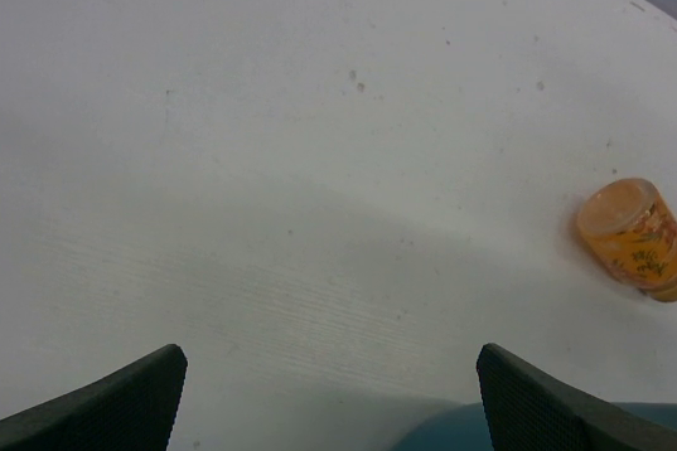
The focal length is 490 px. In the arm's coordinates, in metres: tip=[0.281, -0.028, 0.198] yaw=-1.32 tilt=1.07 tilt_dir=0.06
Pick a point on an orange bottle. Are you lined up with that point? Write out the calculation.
Orange bottle: pixel (625, 223)
Where the gripper would land if lowered vertically: (240, 386)
Gap right in the picture ≈ 0.282 m
Gap up in the picture ≈ 0.126 m
Picture right, in the arm's axes = (cos(yaw), sin(yaw)) = (cos(-1.32), sin(-1.32)) = (0.248, -0.969)
Picture up, in the arm's axes = (-sin(yaw), cos(yaw)) = (0.969, 0.248)
Move = gap right · picture right + gap up · picture up = 0.282 · (0.248, -0.969) + 0.126 · (0.969, 0.248) = (0.192, -0.242) m
Target = tip + move = (0.281, -0.028) + (0.192, -0.242) = (0.473, -0.270) m
Distance to move = √(0.192² + (-0.242)²) = 0.309 m
Lined up (within 0.02 m)? 0.309 ≥ 0.02, so no
